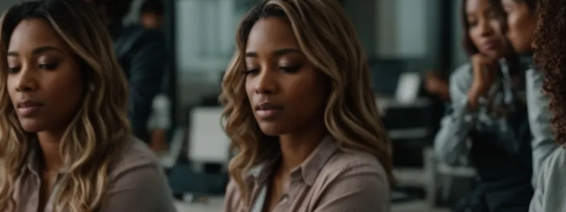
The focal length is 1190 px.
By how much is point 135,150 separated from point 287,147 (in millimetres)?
385

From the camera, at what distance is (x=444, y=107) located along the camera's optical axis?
22.7ft

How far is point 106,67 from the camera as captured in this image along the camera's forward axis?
2.59m

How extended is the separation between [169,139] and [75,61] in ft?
20.6

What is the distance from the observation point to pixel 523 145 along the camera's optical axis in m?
3.86

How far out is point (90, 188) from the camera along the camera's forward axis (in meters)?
2.48

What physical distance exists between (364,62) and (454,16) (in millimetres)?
5643

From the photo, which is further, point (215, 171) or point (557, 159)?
point (215, 171)

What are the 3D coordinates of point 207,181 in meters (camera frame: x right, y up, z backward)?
(-0.31, -0.32, -4.95)

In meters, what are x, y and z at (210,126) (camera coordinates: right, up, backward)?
(-0.35, -0.10, -5.73)

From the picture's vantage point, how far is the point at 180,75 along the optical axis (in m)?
9.40

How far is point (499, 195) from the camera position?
389 cm

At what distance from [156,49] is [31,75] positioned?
1705mm

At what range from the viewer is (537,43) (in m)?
1.79

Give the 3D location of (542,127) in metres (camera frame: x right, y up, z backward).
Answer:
(0.70, -0.06, -3.23)

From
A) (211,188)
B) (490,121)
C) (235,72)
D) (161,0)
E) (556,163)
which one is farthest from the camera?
(161,0)

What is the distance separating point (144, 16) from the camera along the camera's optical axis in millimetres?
8203

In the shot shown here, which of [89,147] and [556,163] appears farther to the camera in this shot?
[89,147]

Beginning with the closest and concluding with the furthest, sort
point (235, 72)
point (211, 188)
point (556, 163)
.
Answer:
point (556, 163)
point (235, 72)
point (211, 188)

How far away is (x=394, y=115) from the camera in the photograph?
6.58 meters

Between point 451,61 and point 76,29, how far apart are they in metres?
5.63

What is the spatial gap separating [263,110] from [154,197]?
0.39 meters

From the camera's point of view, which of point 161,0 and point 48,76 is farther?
point 161,0
